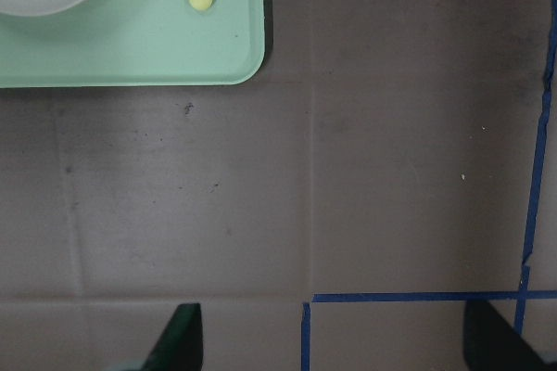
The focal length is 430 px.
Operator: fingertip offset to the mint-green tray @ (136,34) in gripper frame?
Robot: Head 166 millimetres left, 146 millimetres up and 257 millimetres forward.
